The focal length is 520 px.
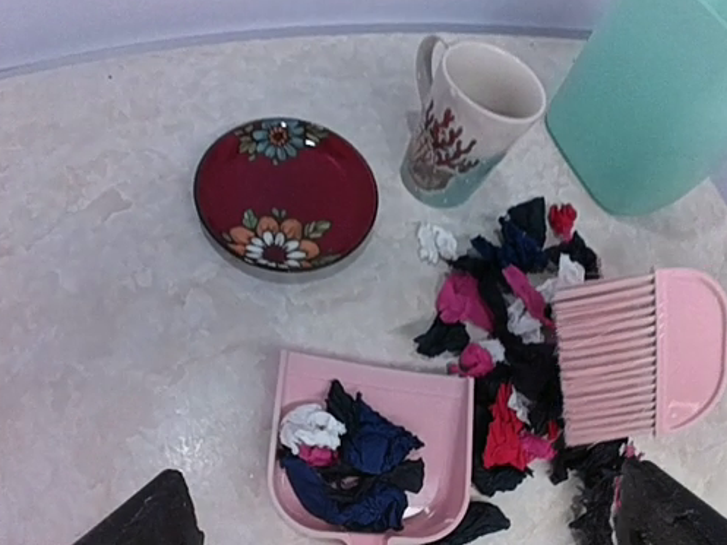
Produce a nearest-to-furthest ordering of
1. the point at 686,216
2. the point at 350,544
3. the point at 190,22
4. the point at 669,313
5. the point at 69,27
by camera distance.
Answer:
the point at 669,313 → the point at 350,544 → the point at 69,27 → the point at 190,22 → the point at 686,216

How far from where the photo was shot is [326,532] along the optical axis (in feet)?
1.011

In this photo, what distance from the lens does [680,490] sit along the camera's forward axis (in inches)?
2.91

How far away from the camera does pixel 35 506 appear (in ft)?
0.946

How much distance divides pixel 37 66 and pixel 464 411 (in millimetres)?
549

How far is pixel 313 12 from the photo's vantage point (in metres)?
0.572

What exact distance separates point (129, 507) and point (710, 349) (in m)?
0.319

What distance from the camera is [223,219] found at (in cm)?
41.3

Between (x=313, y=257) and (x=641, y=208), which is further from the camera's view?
(x=641, y=208)

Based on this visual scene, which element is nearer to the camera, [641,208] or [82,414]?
[82,414]

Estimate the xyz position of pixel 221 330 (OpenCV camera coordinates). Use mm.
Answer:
(-108, 45, 383)

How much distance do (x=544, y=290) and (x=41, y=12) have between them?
0.573 metres

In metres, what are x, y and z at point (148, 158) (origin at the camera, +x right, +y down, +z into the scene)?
(-0.197, -0.101, 0.436)

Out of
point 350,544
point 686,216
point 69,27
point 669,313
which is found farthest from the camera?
point 686,216

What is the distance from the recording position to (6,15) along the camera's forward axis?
15.91 inches

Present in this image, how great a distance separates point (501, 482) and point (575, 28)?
0.744 m

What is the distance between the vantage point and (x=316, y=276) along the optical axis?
16.67 inches

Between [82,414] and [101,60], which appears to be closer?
[82,414]

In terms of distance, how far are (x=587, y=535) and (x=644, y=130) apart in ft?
1.256

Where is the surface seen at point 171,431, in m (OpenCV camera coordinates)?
(-0.137, 0.113, 0.340)

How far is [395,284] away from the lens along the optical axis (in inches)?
17.24

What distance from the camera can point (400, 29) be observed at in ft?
2.047

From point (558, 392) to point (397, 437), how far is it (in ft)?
0.451
